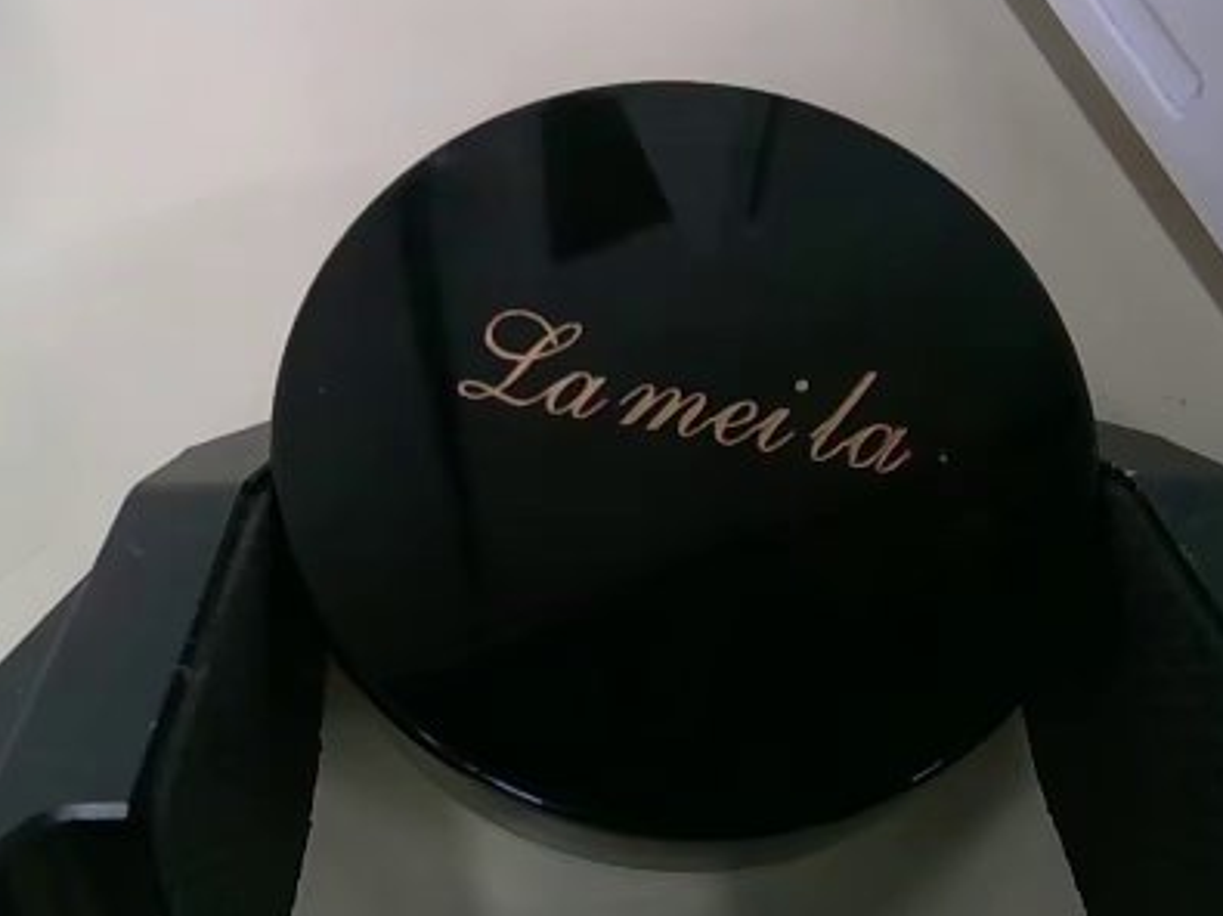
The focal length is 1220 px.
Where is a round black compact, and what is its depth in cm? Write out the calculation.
Pixel: (688, 462)
Endpoints: (327, 626), (1044, 296)
Span in pixels = √((1044 − 327)² + (626 − 296)²) = 789 px
Actual span ≈ 5.1 cm
Distance from the camera = focal length × actual span ÷ span in pixels = 1220 × 5.1 ÷ 789 = 7.9 cm
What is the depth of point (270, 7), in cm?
12.2
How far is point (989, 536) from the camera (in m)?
0.073
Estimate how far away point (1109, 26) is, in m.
0.104
